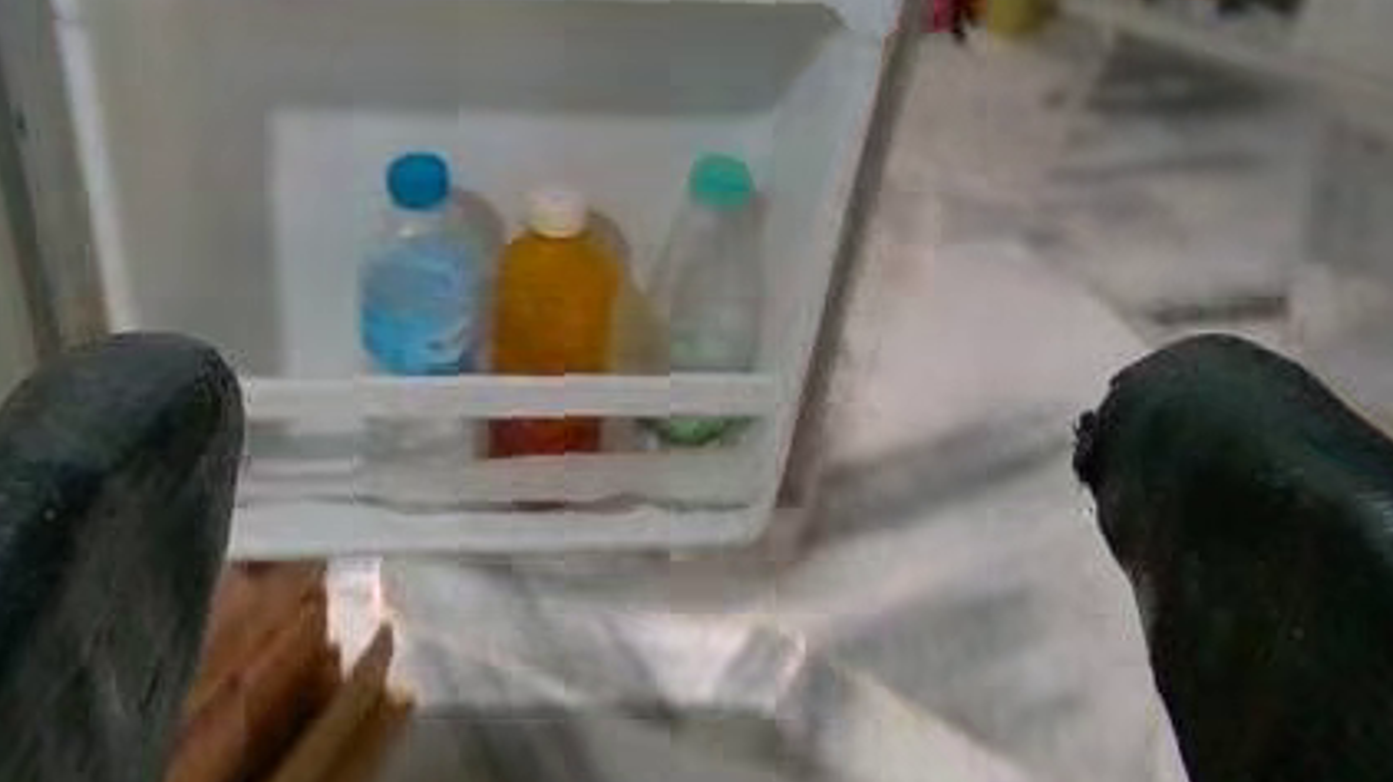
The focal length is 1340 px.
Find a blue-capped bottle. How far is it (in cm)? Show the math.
Location: (417, 268)
Edges: (425, 153), (425, 374)
Size in pixels = 374 - 153 = 221 px
Actual size ≈ 11.4 cm
Depth = focal length * actual size / size in pixels = 1340 * 11.4 / 221 = 69.1 cm
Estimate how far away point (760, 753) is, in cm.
97.0
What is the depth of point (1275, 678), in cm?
7.9
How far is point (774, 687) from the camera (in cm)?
101.7
